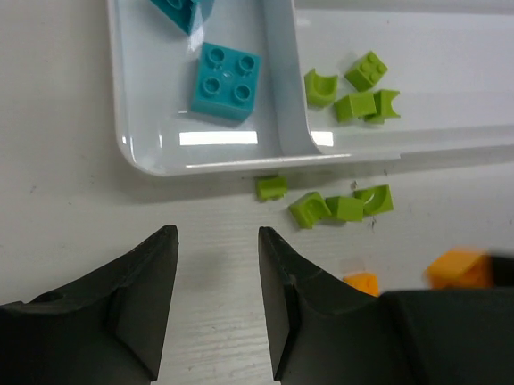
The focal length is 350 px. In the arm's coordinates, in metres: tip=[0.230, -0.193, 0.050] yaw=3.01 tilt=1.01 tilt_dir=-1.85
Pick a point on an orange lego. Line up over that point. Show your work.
Orange lego: at (365, 282)
Spot straight below the gripper: (207, 233)
Gap right in the picture ≈ 0.093 m
Gap up in the picture ≈ -0.029 m
Picture right, in the arm's axes = (cos(yaw), sin(yaw)) = (cos(3.01), sin(3.01)) = (-0.991, 0.131)
Picture up, in the arm's axes = (-sin(yaw), cos(yaw)) = (-0.131, -0.991)
Move = gap right · picture right + gap up · picture up = 0.093 · (-0.991, 0.131) + (-0.029) · (-0.131, -0.991) = (-0.088, 0.041) m
Goal = tip + move = (0.230, -0.193) + (-0.088, 0.041) = (0.142, -0.152) m
Distance to move = √((-0.088)² + 0.041²) = 0.097 m
Lined up to begin with (within 0.02 m)? 0.097 ≥ 0.02, so no
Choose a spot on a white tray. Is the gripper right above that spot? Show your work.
White tray: at (444, 34)
Spot straight below the gripper: (207, 233)
Gap right in the picture ≈ 0.159 m
Gap up in the picture ≈ 0.132 m
Picture right, in the arm's axes = (cos(yaw), sin(yaw)) = (cos(3.01), sin(3.01)) = (-0.991, 0.131)
Picture up, in the arm's axes = (-sin(yaw), cos(yaw)) = (-0.131, -0.991)
Move = gap right · picture right + gap up · picture up = 0.159 · (-0.991, 0.131) + 0.132 · (-0.131, -0.991) = (-0.175, -0.110) m
Goal = tip + move = (0.230, -0.193) + (-0.175, -0.110) = (0.055, -0.303) m
Distance to move = √((-0.175)² + (-0.110)²) = 0.207 m
Lined up (within 0.02 m)? 0.207 ≥ 0.02, so no
